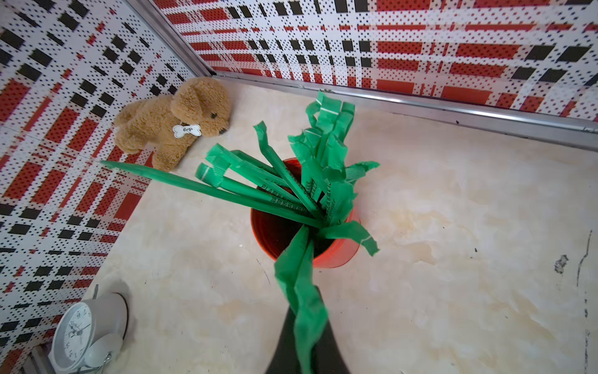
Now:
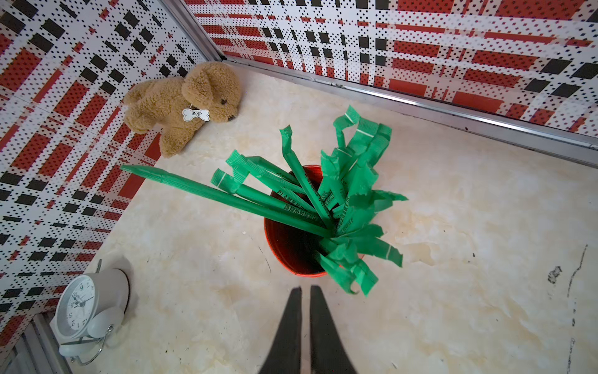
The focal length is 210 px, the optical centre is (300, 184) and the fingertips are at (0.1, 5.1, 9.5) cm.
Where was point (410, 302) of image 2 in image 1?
[414, 304]
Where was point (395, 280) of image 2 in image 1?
[397, 283]
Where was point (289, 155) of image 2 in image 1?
[267, 150]
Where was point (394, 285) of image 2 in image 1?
[396, 288]
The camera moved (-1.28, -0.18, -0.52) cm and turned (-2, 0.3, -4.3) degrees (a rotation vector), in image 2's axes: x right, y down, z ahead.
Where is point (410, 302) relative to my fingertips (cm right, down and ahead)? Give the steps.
Match in image 1: (414, 304)
Lens distortion: small
Corrected for the turn = (414, 304) rotated by (2, -0.3, 4.3) degrees = (402, 302)
Shift in x = 402 − 410 = -8 px, too small to triangulate
Estimated depth ≈ 28.8 cm
Right of the camera ≈ 15.0 cm
Down from the camera ≈ 15.1 cm
Offset = (right, down, depth) − fingertips = (15.0, 15.1, 28.8) − (0.1, 5.1, 9.5) = (14.9, 10.0, 19.3) cm
If I closed now, would that point be between the fingertips? no
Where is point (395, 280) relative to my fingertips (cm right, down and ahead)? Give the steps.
Match in image 1: (397, 283)
Lens distortion: small
Corrected for the turn = (397, 283) rotated by (2, -0.3, 4.3) degrees = (387, 281)
Shift in x = 387 − 395 = -8 px, too small to triangulate
Estimated depth ≈ 30.2 cm
Right of the camera ≈ 13.6 cm
Down from the camera ≈ 12.9 cm
Offset = (right, down, depth) − fingertips = (13.6, 12.9, 30.2) − (0.1, 5.1, 9.5) = (13.5, 7.8, 20.7) cm
If I closed now, would that point be between the fingertips? no
